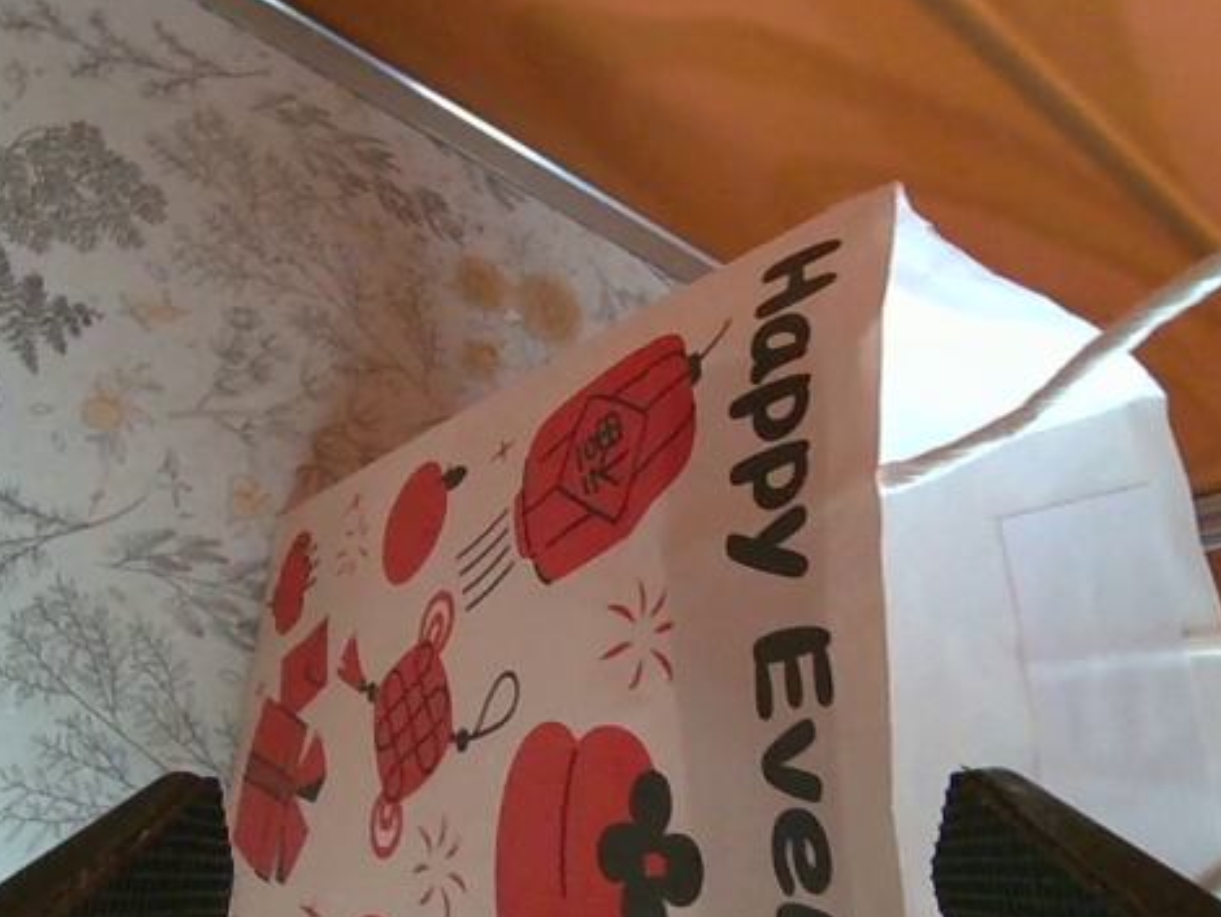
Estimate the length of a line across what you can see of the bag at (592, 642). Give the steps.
Physical span ~ 27.2 cm
Edge pixels: (258, 642), (1178, 642)
Apparent span = 1178 - 258 = 920 px
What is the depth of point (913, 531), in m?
0.29
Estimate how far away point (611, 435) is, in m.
0.22
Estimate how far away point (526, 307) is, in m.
0.49
